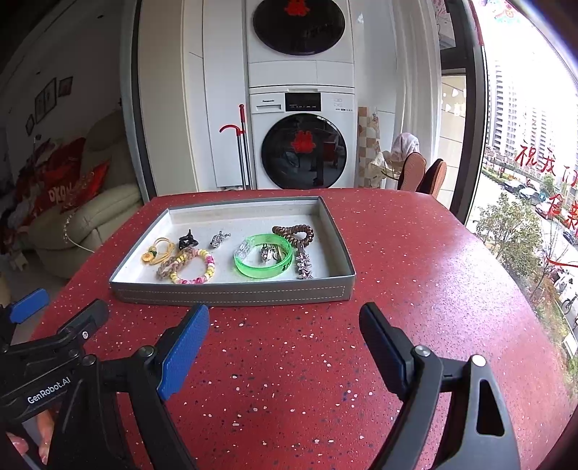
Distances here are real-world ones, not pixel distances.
A straight line from the point at (263, 426) to the point at (100, 227) would be 1.09 m long.
The distance from the camera to the point at (161, 345) is 0.07 m.
In this image, the depth of the point at (104, 297) is roughly 0.24 m.
Measured from the camera, the point at (100, 227) is 0.78 m away.
The point at (289, 146) appears at a camera distance of 1.18 m.
The estimated depth of the point at (263, 426) from the camera is 0.13 m.
In this image, the depth of the point at (453, 213) is roughly 0.89 m.
The image puts the point at (423, 234) at a depth of 0.33 m.
